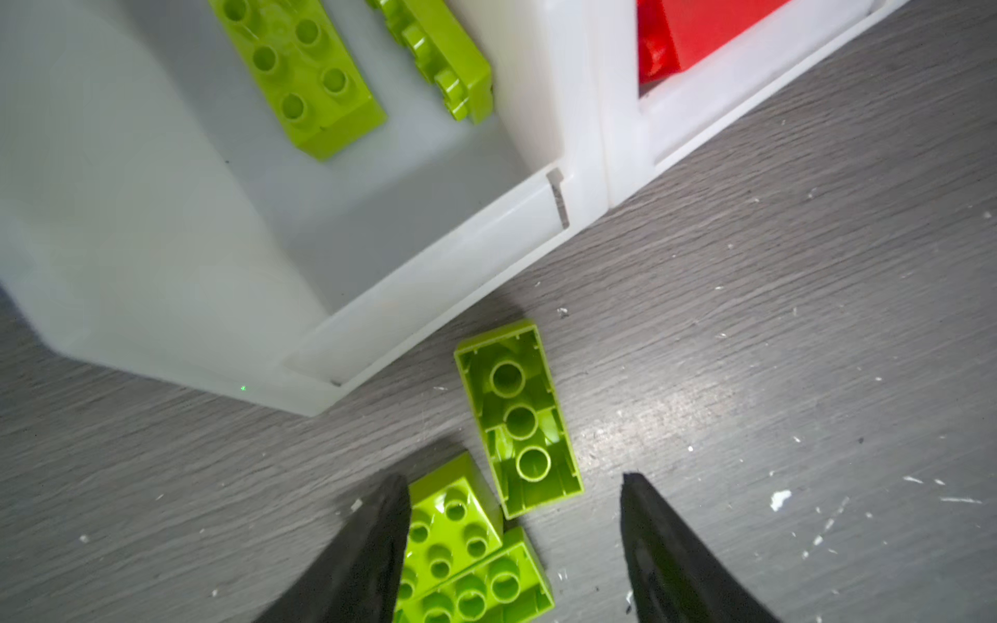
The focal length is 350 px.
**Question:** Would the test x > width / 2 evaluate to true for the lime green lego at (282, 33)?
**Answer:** No.

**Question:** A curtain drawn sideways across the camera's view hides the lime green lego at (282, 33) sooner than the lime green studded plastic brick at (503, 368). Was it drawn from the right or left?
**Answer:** Left.

